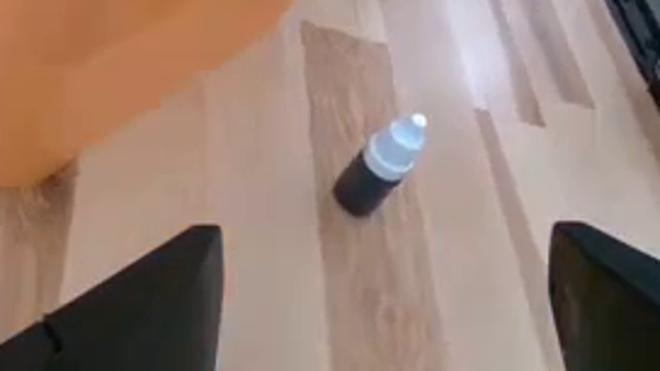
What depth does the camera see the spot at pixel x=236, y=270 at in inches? Approx. 10.6 in.
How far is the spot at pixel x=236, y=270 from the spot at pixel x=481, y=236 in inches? Approx. 4.6 in.
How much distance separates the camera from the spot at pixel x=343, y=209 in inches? Approx. 12.1 in.
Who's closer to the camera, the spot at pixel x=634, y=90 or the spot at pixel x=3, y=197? The spot at pixel x=3, y=197.
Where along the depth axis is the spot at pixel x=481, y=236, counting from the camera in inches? Approx. 13.1 in.
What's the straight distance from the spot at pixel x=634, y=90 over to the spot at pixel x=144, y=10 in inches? Approx. 11.7 in.
